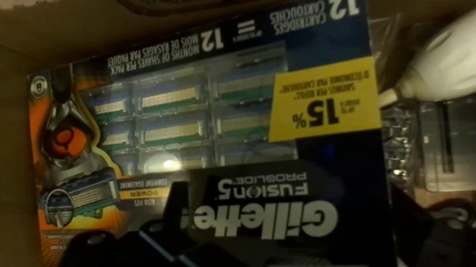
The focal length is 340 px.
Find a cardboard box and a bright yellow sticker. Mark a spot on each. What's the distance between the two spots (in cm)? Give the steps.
Cardboard box: at (10, 36), depth ≈ 18.3 cm
Bright yellow sticker: at (326, 103), depth ≈ 14.3 cm
Offset in the image plane ≈ 16.2 cm
Depth offset = 18.3 − 14.3 = 4.0 cm
Distance = √(offset in the image plane² + depth offset²) = √(16.2² + 4.0²) = 16.7 cm
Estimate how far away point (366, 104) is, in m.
0.137
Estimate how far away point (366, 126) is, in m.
0.137
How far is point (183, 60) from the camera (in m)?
0.168
